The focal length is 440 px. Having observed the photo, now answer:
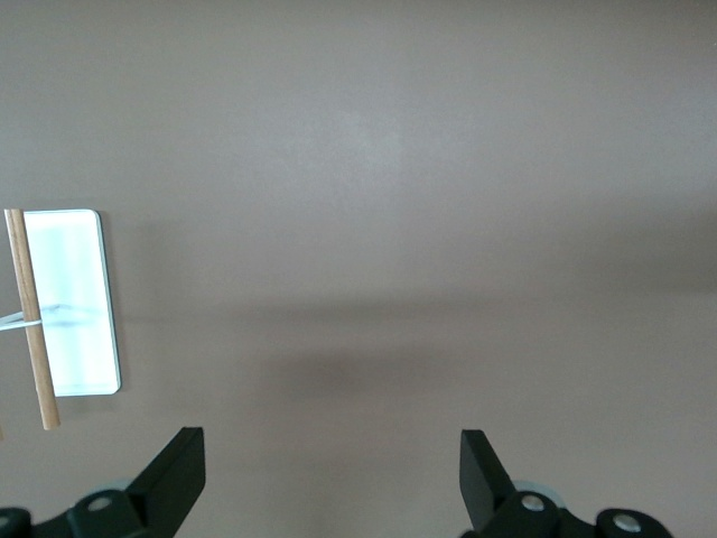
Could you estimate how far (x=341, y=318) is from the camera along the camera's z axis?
560mm

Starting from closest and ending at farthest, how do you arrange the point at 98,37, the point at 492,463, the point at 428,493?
the point at 492,463, the point at 98,37, the point at 428,493

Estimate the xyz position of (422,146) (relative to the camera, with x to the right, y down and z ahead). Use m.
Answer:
(0.074, -0.155, 0.529)

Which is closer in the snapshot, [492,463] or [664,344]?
[492,463]

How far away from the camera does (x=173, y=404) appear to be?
0.576 meters

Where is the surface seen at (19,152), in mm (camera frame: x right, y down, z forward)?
(-420, -148, 527)

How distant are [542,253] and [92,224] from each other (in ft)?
1.854

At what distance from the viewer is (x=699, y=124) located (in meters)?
0.526

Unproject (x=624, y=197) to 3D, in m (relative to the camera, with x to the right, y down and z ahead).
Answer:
(0.328, -0.095, 0.539)

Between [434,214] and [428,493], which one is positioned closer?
[434,214]

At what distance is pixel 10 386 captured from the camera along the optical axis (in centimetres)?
57.1

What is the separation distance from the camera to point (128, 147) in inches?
20.76

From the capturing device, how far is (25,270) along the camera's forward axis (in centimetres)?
45.1

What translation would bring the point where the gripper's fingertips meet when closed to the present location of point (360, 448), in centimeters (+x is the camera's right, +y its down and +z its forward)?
(0.8, 17.5, 42.2)

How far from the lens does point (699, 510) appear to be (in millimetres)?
602

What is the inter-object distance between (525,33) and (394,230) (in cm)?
27.9

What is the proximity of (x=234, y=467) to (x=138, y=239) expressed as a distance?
1.083ft

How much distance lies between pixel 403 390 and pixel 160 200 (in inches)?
15.51

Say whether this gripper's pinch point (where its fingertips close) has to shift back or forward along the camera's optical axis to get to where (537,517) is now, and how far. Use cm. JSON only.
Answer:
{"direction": "back", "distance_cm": 6.6}

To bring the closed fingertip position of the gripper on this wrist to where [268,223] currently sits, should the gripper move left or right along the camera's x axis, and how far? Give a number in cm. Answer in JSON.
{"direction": "left", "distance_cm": 10.7}

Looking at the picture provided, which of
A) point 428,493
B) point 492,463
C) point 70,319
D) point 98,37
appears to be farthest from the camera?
point 428,493

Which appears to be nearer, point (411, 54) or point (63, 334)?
point (411, 54)

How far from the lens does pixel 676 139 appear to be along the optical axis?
0.529m

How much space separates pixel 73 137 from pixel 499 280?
556 mm

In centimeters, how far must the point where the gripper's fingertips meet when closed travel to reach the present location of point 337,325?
39.7

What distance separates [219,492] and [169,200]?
0.400 m

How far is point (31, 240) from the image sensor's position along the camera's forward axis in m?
0.537
